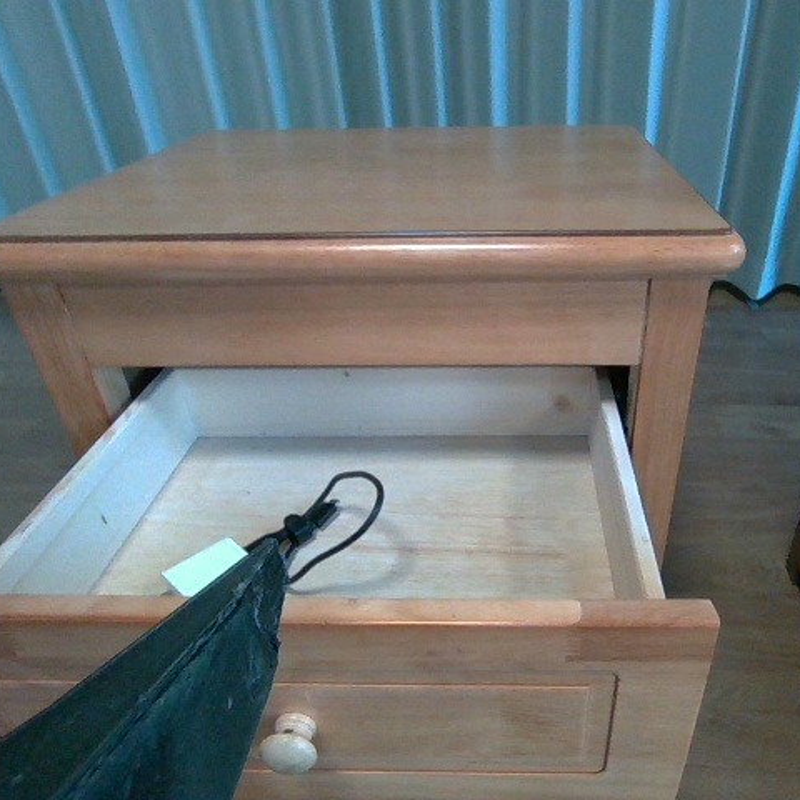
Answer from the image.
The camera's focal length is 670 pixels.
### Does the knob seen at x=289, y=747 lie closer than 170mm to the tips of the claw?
No.

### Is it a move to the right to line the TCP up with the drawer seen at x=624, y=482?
Yes.

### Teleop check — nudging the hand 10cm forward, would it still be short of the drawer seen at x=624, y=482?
Yes.

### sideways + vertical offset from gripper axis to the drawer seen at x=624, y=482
Right by 72mm / down by 169mm.

